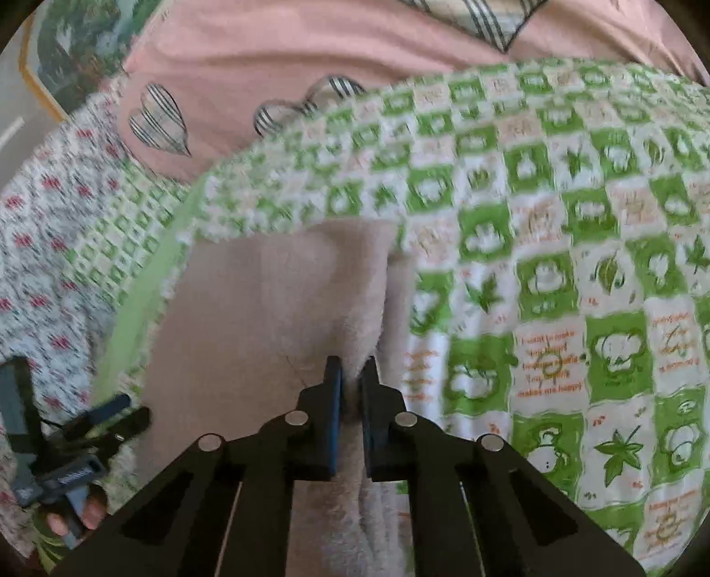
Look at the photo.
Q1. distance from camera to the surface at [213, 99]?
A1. approximately 35.3cm

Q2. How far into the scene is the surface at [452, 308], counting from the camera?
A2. approximately 16.8cm

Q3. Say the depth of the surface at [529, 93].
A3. approximately 19.3cm

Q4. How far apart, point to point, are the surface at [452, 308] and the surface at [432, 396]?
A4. approximately 5.5cm

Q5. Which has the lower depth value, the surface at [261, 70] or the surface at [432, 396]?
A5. the surface at [432, 396]

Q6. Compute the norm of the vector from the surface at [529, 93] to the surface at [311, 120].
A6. approximately 28.6cm

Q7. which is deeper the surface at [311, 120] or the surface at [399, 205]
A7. the surface at [311, 120]

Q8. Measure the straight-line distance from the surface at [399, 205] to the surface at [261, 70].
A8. approximately 31.2cm

